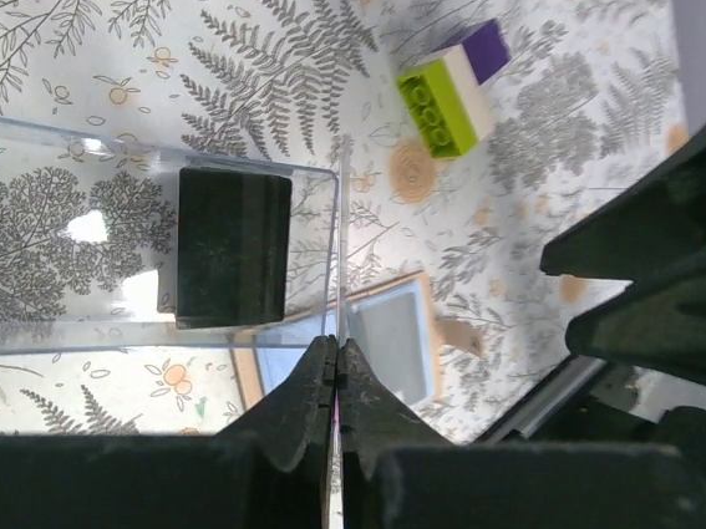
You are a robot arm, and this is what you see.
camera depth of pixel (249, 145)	13 inches
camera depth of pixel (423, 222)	16 inches
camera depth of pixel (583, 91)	19 inches
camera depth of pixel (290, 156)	13 inches
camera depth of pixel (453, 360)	17 inches
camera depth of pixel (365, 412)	4 inches
